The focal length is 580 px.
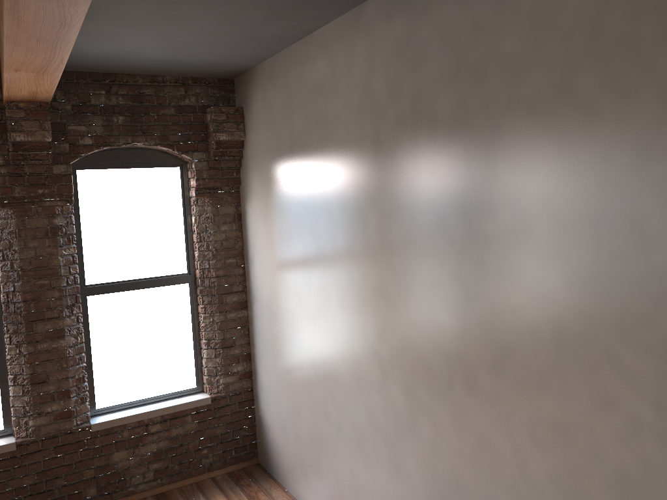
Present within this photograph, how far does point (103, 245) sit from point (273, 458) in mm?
2255

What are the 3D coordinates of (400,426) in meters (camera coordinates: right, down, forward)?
(0.37, 1.12, 3.18)

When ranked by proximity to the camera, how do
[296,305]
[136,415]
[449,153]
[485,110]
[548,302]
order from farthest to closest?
[136,415] > [296,305] > [449,153] > [485,110] > [548,302]

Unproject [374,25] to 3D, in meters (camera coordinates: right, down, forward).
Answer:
(0.22, -1.07, 3.10)

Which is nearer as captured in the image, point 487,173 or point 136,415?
point 487,173

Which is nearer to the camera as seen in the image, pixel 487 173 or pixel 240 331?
pixel 487 173

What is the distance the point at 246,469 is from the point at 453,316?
124 inches

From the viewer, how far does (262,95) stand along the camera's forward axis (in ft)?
14.7

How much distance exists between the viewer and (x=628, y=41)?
188 centimetres

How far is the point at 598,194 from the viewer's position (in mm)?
2014

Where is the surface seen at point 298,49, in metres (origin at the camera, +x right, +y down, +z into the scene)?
(-0.24, -1.17, 3.89)

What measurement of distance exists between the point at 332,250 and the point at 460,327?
121 centimetres

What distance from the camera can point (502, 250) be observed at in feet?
7.96

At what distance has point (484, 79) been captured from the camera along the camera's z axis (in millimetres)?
2439

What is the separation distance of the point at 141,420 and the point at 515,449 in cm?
326

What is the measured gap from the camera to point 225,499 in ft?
14.9

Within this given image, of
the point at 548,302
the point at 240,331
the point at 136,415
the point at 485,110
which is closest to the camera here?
the point at 548,302

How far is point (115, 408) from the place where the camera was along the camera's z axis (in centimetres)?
470

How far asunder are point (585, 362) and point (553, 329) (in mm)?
170

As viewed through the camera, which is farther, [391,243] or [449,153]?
[391,243]

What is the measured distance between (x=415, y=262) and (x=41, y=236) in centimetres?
291

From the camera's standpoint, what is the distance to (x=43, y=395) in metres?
4.30

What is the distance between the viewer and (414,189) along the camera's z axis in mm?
2911
